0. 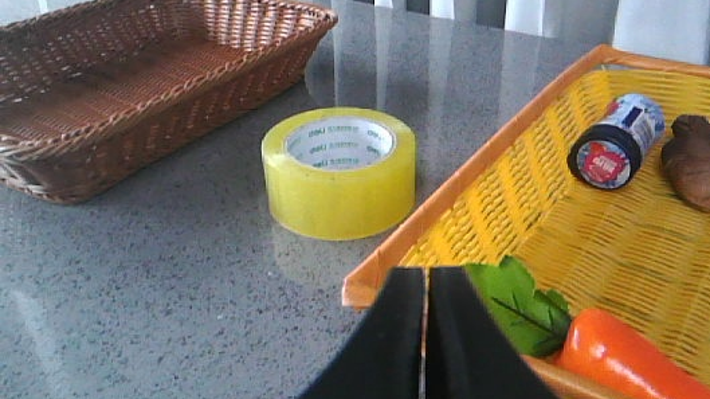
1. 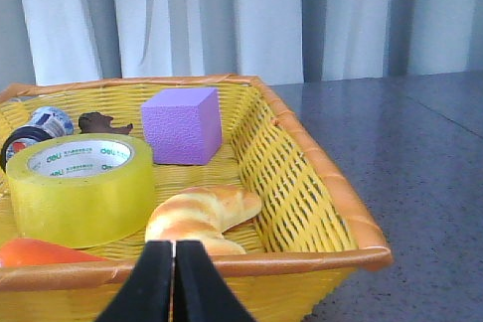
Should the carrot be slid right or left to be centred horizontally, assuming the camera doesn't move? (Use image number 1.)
right

